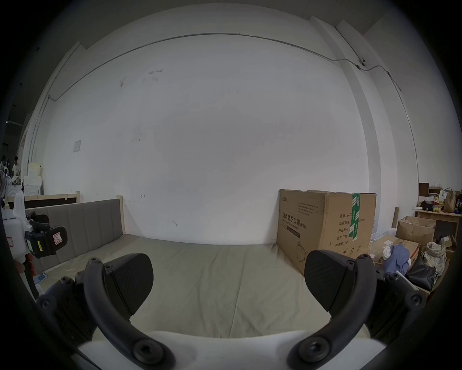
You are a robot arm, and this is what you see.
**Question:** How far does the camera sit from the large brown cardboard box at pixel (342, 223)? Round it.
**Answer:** ~55 cm

